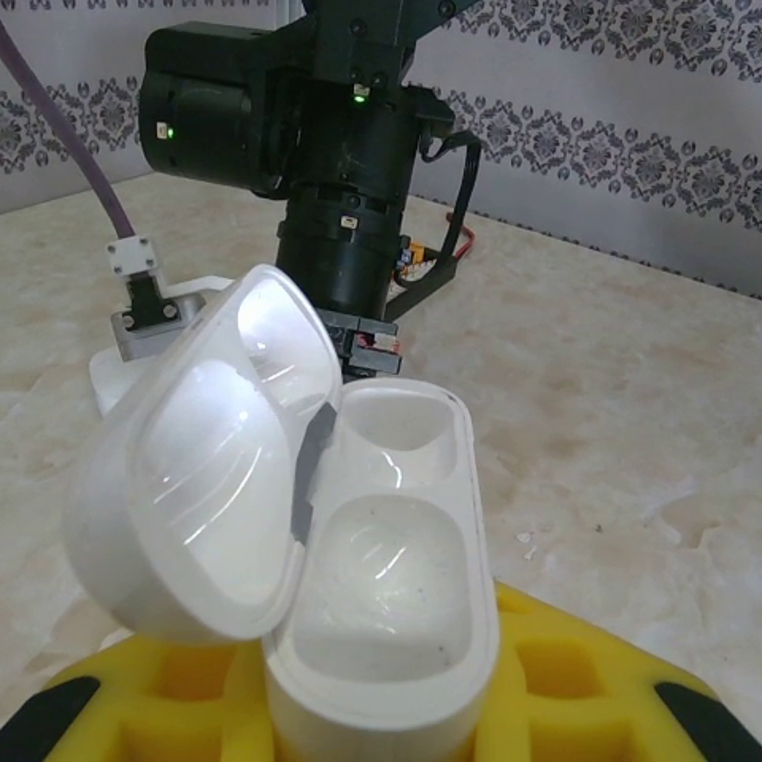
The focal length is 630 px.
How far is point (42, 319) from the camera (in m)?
0.447
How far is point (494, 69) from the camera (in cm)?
71.2
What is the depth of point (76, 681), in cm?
6.3
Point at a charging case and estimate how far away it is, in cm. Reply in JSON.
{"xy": [278, 504], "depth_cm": 6.6}
